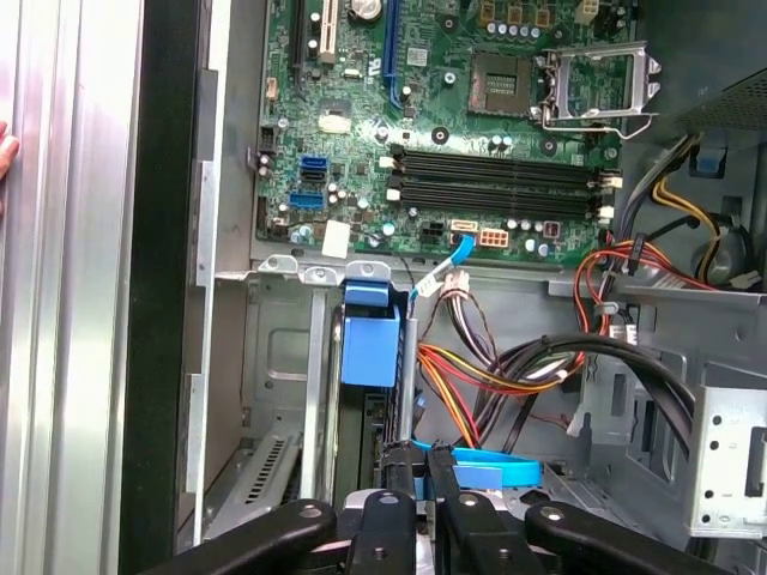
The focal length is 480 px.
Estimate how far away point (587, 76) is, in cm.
31.8
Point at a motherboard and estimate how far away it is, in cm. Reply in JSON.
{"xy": [403, 134], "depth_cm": 31.5}
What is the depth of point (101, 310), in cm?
33.2
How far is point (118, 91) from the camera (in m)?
0.326
